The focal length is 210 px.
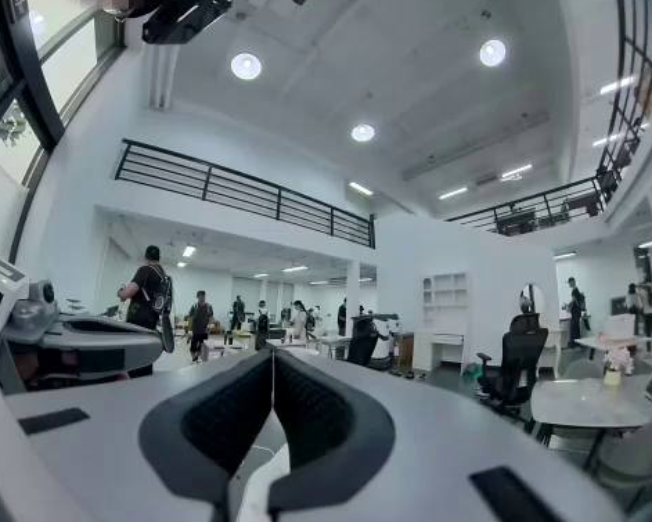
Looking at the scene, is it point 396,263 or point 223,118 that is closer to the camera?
point 223,118

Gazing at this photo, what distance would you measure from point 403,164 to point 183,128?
689.4cm

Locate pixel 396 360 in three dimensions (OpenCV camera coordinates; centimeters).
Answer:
(153.5, 207.6, 425.8)

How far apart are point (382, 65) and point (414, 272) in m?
4.644

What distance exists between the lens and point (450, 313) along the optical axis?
4079 mm

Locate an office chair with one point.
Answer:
(515, 367)

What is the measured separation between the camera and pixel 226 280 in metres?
7.183

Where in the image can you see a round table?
[613,403]

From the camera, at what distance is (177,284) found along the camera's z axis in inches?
243.87

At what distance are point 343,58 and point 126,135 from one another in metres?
4.596

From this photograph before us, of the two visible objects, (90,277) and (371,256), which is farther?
(371,256)

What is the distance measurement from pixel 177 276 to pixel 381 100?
8.353 meters

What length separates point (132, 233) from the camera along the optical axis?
382.8cm

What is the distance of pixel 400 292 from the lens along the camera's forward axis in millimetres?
4964

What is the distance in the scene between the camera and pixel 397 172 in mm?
7562

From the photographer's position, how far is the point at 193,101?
2.933 meters

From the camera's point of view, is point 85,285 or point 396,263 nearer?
point 85,285

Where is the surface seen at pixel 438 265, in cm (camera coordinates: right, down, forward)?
(243.1, 10.6, 445.5)

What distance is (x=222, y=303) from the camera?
703.5 cm
